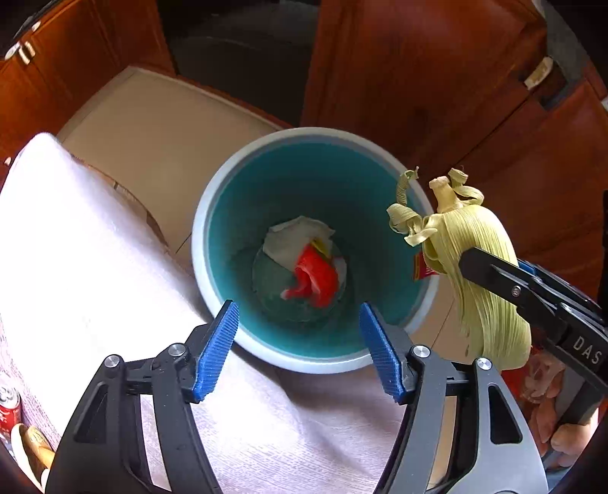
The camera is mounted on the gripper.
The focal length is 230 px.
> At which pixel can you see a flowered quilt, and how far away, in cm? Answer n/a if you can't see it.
n/a
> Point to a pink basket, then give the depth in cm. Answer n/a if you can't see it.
n/a
